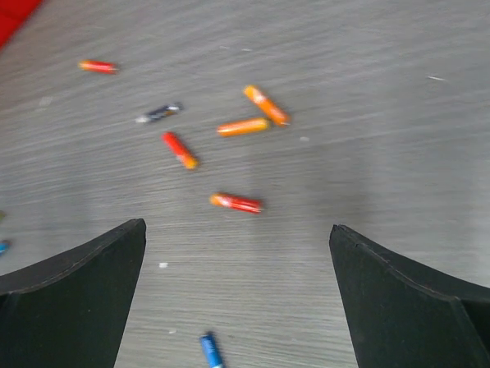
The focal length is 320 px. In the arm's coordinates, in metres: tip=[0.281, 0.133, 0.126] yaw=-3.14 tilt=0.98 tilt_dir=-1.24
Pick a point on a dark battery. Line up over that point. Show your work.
Dark battery: at (167, 110)
Spot straight below the gripper: (300, 217)
Error right in the picture ≈ -0.117 m
Error up in the picture ≈ 0.092 m
Picture right, in the arm's axes = (cos(yaw), sin(yaw)) = (cos(-3.14), sin(-3.14)) = (-1.000, -0.002)
Picture up, in the arm's axes = (-sin(yaw), cos(yaw)) = (0.002, -1.000)
Move = error right × picture right + error up × picture up = -0.117 × (-1.000, -0.002) + 0.092 × (0.002, -1.000) = (0.117, -0.092) m
Target = tip + move = (0.281, 0.133) + (0.117, -0.092) = (0.398, 0.041) m
Distance to move = √(0.117² + (-0.092)²) = 0.149 m
Lined up already (within 0.02 m)? 0.149 ≥ 0.02, so no
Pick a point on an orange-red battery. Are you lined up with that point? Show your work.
Orange-red battery: at (171, 139)
Spot straight below the gripper: (300, 217)
Error right in the picture ≈ -0.114 m
Error up in the picture ≈ 0.066 m
Picture right, in the arm's axes = (cos(yaw), sin(yaw)) = (cos(-3.14), sin(-3.14)) = (-1.000, -0.002)
Picture up, in the arm's axes = (-sin(yaw), cos(yaw)) = (0.002, -1.000)
Move = error right × picture right + error up × picture up = -0.114 × (-1.000, -0.002) + 0.066 × (0.002, -1.000) = (0.114, -0.066) m
Target = tip + move = (0.281, 0.133) + (0.114, -0.066) = (0.395, 0.067) m
Distance to move = √(0.114² + (-0.066)²) = 0.132 m
Lined up (within 0.02 m)? 0.132 ≥ 0.02, so no
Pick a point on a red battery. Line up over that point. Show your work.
Red battery: at (218, 199)
Spot straight below the gripper: (300, 217)
Error right in the picture ≈ -0.065 m
Error up in the picture ≈ 0.014 m
Picture right, in the arm's axes = (cos(yaw), sin(yaw)) = (cos(-3.14), sin(-3.14)) = (-1.000, -0.002)
Picture up, in the arm's axes = (-sin(yaw), cos(yaw)) = (0.002, -1.000)
Move = error right × picture right + error up × picture up = -0.065 × (-1.000, -0.002) + 0.014 × (0.002, -1.000) = (0.065, -0.014) m
Target = tip + move = (0.281, 0.133) + (0.065, -0.014) = (0.346, 0.119) m
Distance to move = √(0.065² + (-0.014)²) = 0.066 m
Lined up already (within 0.02 m)? 0.066 ≥ 0.02, so no
